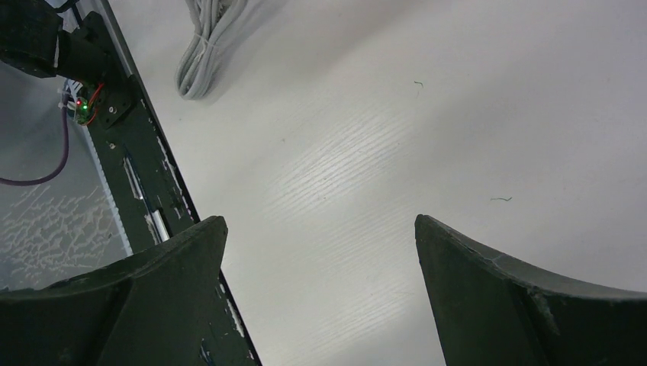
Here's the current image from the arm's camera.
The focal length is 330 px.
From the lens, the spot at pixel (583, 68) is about 11.0 inches away.
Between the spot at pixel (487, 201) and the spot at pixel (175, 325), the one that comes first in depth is the spot at pixel (175, 325).
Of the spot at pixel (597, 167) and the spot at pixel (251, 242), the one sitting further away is the spot at pixel (251, 242).
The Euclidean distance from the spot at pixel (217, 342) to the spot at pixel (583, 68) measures 18.4 inches.
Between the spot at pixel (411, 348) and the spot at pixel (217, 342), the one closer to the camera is the spot at pixel (411, 348).
